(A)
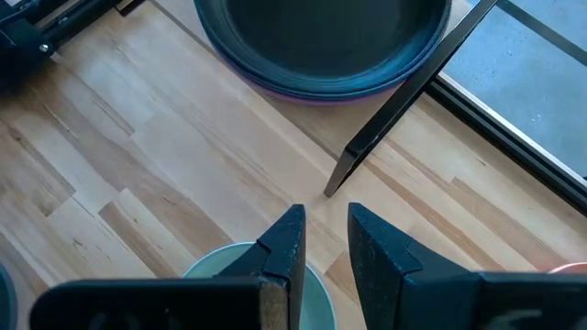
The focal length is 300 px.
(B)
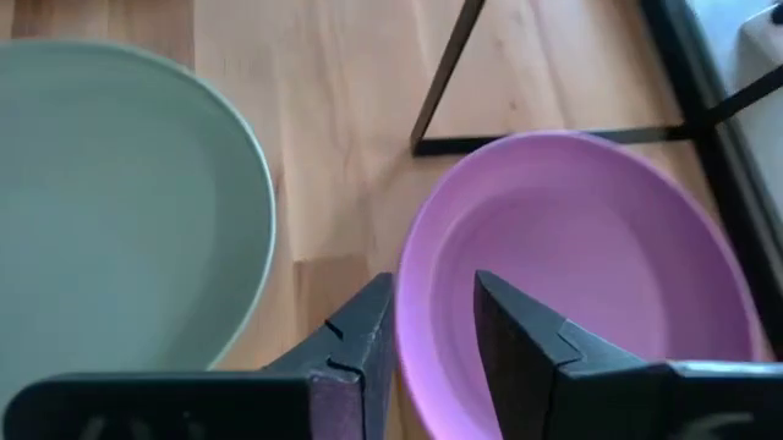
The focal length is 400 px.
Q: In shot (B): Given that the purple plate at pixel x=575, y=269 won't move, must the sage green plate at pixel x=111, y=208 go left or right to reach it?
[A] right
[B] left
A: [A] right
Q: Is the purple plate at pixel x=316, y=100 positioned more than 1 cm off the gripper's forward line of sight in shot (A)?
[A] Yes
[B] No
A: [A] Yes
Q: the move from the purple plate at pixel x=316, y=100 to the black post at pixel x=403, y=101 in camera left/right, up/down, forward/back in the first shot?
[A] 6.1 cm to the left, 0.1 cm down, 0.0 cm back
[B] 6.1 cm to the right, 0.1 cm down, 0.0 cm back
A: [B] 6.1 cm to the right, 0.1 cm down, 0.0 cm back
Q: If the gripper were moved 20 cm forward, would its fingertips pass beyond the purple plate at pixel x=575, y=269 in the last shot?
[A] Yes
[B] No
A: [A] Yes
